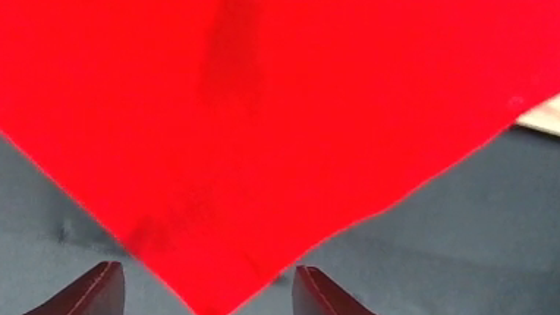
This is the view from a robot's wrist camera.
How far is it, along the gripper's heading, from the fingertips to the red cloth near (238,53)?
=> About 2.8 centimetres
